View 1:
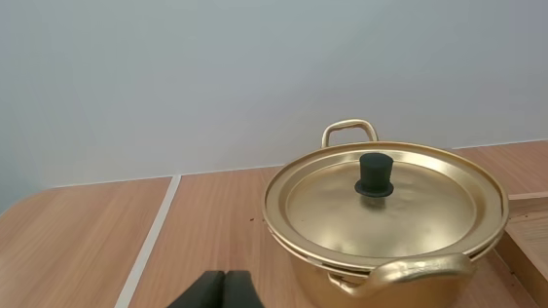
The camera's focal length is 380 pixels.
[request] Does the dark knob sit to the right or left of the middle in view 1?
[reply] right
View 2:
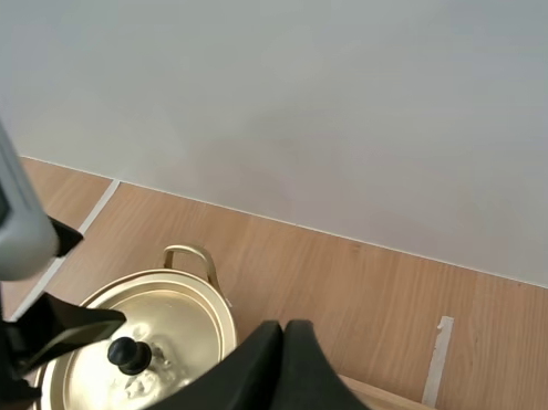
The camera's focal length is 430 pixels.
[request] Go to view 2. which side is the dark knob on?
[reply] left
